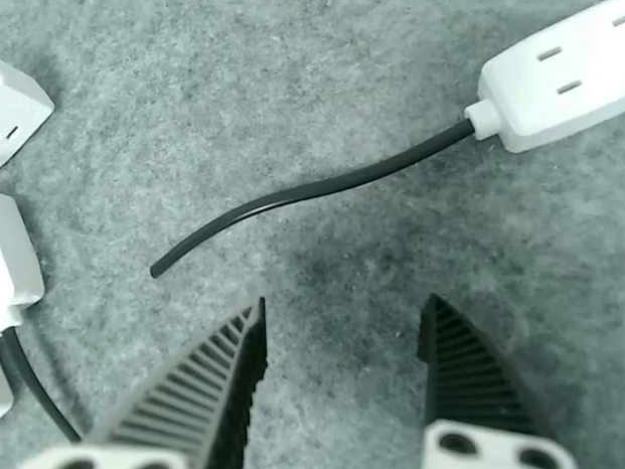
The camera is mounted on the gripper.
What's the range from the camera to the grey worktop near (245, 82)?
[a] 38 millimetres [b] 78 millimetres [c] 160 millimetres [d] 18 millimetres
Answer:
c
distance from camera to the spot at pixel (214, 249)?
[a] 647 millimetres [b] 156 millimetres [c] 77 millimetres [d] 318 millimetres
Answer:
b
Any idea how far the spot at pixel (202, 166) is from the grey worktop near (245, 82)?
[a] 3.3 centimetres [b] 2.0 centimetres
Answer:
a
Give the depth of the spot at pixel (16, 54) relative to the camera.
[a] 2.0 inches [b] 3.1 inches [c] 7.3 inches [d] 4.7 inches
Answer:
c
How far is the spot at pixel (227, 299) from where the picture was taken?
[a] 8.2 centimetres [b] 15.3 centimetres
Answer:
b
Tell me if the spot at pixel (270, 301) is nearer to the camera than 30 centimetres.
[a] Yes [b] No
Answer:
a
